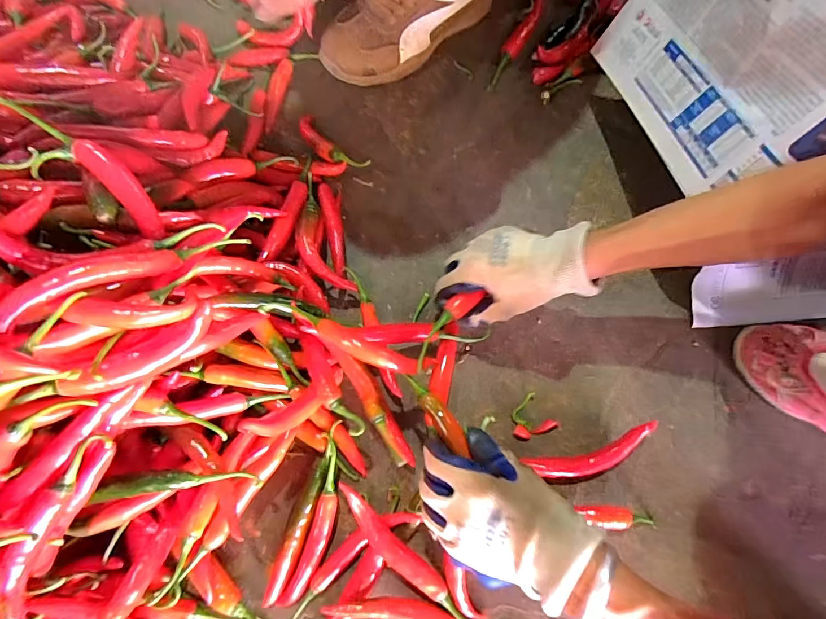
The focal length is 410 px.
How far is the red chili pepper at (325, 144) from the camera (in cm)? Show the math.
Edges: (299, 119), (364, 167)
Actual size ≈ 9.3 cm
Size in pixels = √((364 - 299)² + (167 - 119)²) = 81 px
Distance from the camera = focal length · actual size / size in pixels = 410 · 9.3 / 81 = 47.1 cm
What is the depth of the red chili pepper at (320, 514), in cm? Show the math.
Edges: (336, 446), (284, 607)
Actual size ≈ 15.6 cm
Size in pixels = √((336 - 284)² + (607 - 446)²) = 169 px
Distance from the camera = focal length · actual size / size in pixels = 410 · 15.6 / 169 = 37.8 cm
